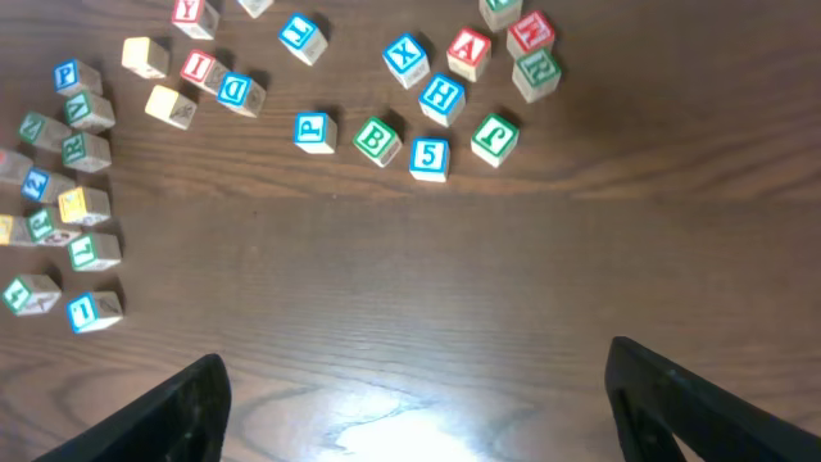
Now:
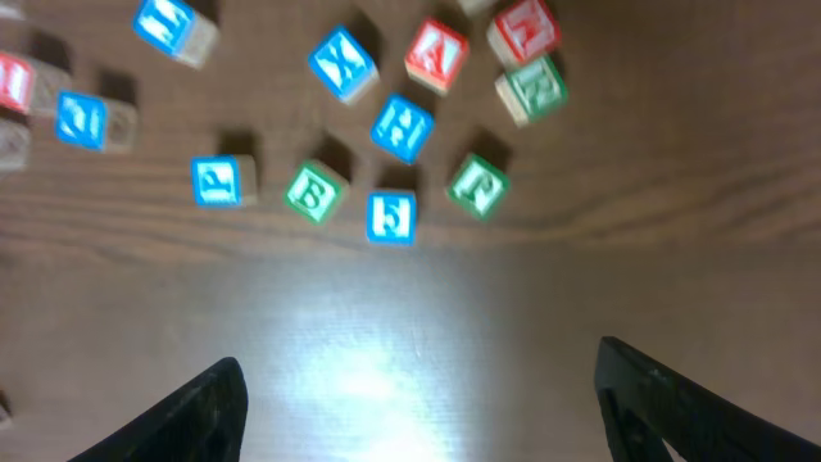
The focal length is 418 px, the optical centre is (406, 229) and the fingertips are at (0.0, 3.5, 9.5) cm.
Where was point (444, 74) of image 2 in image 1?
[472, 60]
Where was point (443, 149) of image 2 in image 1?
[471, 119]
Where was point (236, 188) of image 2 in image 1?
[323, 133]
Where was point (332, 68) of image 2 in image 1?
[398, 57]
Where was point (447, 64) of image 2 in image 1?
[475, 54]
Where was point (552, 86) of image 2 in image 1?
[549, 67]
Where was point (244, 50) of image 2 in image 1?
[342, 57]
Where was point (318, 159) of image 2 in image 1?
[382, 120]
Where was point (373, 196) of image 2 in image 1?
[417, 141]
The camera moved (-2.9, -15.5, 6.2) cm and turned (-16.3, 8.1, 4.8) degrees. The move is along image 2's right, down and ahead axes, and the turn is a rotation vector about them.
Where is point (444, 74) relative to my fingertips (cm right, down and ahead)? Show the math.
Match in image 1: (472, 60)
Lens distortion: small
Without the rotation = (472, 60) rotated by (16.3, -8.1, -4.8) degrees = (396, -102)
Disparity in y = -102 - 74 = -176 px
Pixels from centre = -102 - 229 = -331 px
Depth = (focal length * move down - pixels from centre * move ahead) / disparity = (418 * (-15.5) - (-331) * 6.2) / (-176) = (-6479 - (-2052.2)) / (-176) = -4426.8 / (-176) = 25.2 cm
Right of the camera = (x - centre x) * depth / focal length = (444 - 406) * 25.2 / 418 = 2.3 cm
Down from the camera = (y - centre y) * depth / focal length = (74 - 229) * 25.2 / 418 = -9.3 cm
From the fingertips = (right, down, depth) - fingertips = (2.3, -9.3, 25.2) - (0.0, 3.5, 9.5) = (2.3, -12.8, 15.7) cm
If I closed now, would that point be between the fingertips? no
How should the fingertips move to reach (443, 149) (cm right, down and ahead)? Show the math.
Match in image 1: (471, 119)
Lens distortion: small
Without the rotation = (471, 119) rotated by (16.3, -8.1, -4.8) degrees = (400, -24)
Disparity in y = -24 - 149 = -173 px
Pixels from centre = -24 - 229 = -253 px
Depth = (focal length * move down - pixels from centre * move ahead) / disparity = (418 * (-15.5) - (-253) * 6.2) / (-173) = (-6479 - (-1568.6)) / (-173) = -4910.4 / (-173) = 28.4 cm
Right of the camera = (x - centre x) * depth / focal length = (443 - 406) * 28.4 / 418 = 2.5 cm
Down from the camera = (y - centre y) * depth / focal length = (149 - 229) * 28.4 / 418 = -5.4 cm
From the fingertips = (right, down, depth) - fingertips = (2.5, -5.4, 28.4) - (0.0, 3.5, 9.5) = (2.5, -8.9, 18.9) cm
If I closed now, would that point be between the fingertips? no
